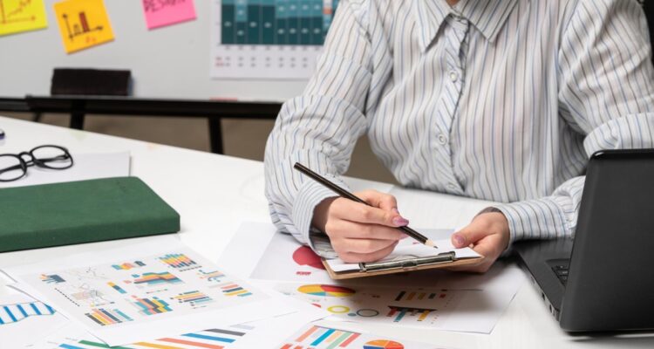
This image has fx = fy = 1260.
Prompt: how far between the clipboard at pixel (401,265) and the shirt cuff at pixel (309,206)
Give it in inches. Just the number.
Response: 8.3

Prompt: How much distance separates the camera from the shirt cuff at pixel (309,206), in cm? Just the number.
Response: 146.4

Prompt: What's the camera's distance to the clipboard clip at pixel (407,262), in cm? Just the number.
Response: 128.2

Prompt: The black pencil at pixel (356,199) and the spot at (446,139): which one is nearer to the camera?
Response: black pencil at pixel (356,199)

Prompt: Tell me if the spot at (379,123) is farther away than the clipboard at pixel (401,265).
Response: yep

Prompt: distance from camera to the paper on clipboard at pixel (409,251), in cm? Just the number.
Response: 136.7

